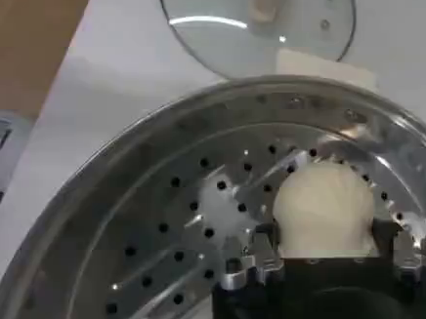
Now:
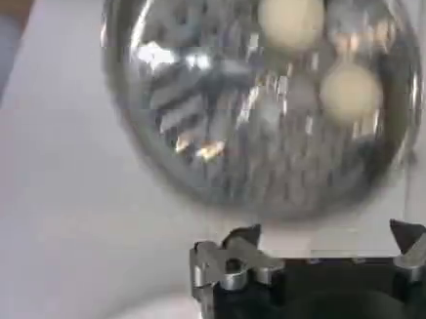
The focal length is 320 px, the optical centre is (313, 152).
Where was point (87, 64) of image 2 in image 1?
hidden
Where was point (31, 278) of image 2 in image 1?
out of view
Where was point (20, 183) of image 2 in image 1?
out of view
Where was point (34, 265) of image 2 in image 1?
out of view
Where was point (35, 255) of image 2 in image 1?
out of view
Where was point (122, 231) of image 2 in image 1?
out of view
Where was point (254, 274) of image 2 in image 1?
on the gripper
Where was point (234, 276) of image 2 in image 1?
on the gripper
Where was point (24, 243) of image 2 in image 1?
out of view
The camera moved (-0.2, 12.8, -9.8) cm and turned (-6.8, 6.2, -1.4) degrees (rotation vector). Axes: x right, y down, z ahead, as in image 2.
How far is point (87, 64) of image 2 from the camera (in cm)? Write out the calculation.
Match in image 1: hidden, so can't triangulate
Depth ~ 41.1 cm
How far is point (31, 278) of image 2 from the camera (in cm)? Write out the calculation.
Match in image 1: out of view, so can't triangulate
Depth ~ 34.0 cm
